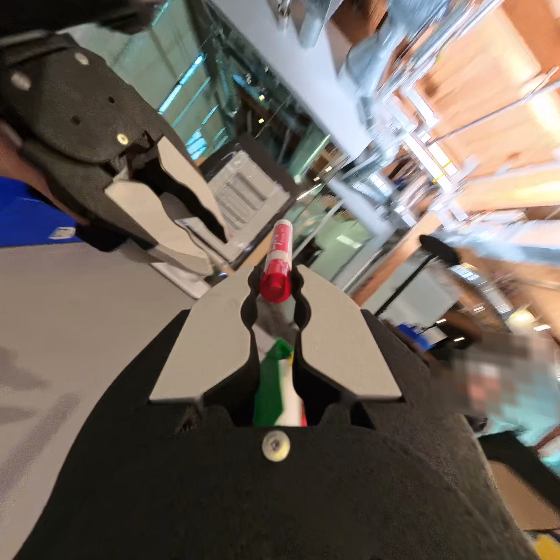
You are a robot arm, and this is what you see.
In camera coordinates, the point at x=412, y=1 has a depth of 1.621 m.
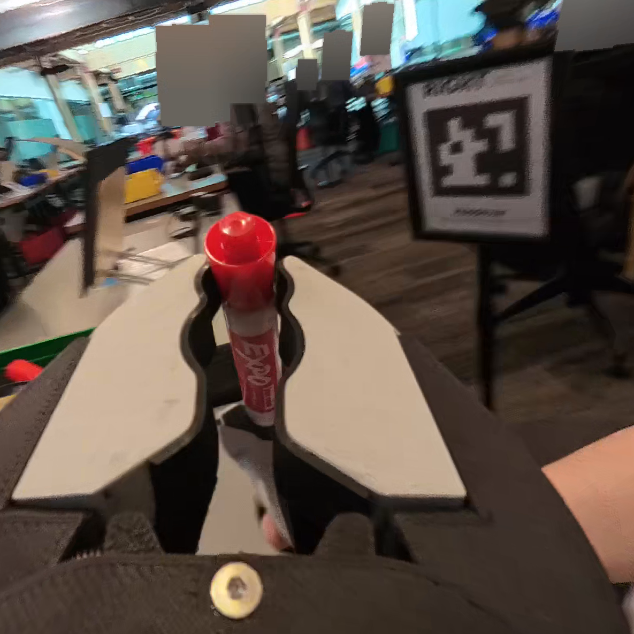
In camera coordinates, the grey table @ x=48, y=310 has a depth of 1.066 m.
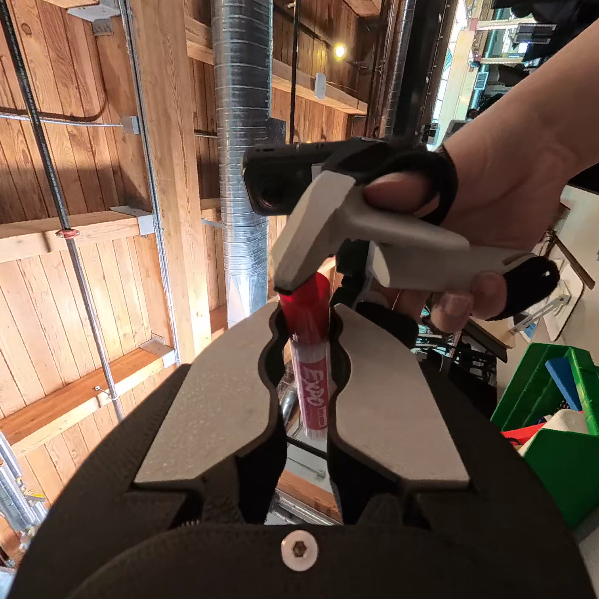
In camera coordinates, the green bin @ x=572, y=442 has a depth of 0.347 m.
